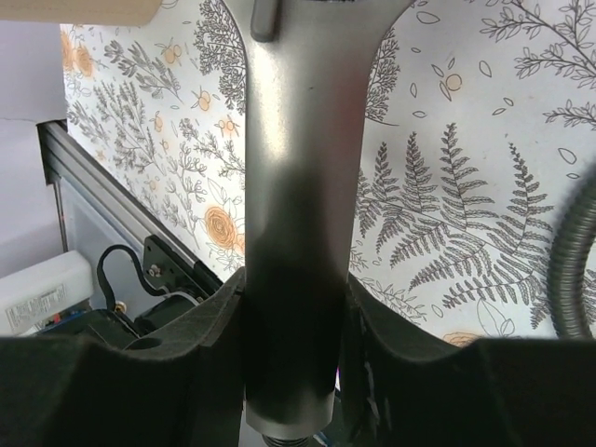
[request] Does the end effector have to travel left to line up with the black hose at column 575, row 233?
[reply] Nope.
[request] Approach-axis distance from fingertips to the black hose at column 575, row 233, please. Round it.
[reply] About 0.02 m.
